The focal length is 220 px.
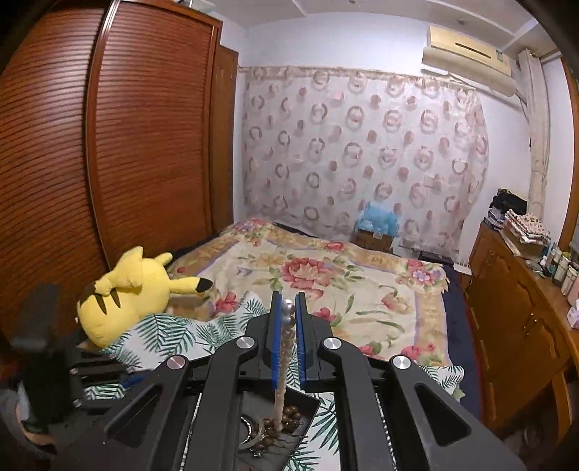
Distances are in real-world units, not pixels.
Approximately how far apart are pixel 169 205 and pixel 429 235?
1.976m

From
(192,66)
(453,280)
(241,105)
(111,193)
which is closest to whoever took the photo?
(111,193)

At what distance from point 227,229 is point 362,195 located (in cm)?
118.9

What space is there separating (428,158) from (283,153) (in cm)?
130.6

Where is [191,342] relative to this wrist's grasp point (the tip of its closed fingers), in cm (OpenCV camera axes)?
(-19.1, 15.4, 24.7)

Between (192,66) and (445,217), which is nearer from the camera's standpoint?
(192,66)

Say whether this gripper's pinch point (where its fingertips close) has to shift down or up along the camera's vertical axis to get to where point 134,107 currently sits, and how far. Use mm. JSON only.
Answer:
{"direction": "up", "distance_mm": 628}

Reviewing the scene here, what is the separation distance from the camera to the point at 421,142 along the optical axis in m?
1.456

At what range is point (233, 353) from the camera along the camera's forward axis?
71 mm

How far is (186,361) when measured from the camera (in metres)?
0.066

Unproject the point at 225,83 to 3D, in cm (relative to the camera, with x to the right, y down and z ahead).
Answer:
(-60.2, -153.0, 165.6)

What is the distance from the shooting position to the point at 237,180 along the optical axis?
2.317 meters

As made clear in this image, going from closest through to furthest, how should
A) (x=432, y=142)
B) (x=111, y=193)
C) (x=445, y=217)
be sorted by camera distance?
(x=111, y=193) → (x=432, y=142) → (x=445, y=217)

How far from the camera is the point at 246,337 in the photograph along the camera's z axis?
3.18 inches

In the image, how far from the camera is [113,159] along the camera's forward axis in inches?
25.82

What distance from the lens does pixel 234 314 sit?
0.699m

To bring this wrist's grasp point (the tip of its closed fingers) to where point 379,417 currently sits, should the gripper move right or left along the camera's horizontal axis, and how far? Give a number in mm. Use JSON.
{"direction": "right", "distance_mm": 24}

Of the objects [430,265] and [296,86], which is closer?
[430,265]

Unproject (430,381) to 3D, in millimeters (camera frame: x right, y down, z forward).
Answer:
(48, 46, 53)

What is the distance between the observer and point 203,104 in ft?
3.335

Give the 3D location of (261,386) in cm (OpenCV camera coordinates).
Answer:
(-0.9, 4.9, 6.6)

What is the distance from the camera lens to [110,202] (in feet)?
2.302

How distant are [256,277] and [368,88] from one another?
1.725m

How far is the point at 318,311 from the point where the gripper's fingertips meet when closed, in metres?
0.781

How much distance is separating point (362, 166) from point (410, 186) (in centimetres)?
45.3

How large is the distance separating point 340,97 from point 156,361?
2054mm

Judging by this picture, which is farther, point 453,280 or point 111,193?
point 453,280
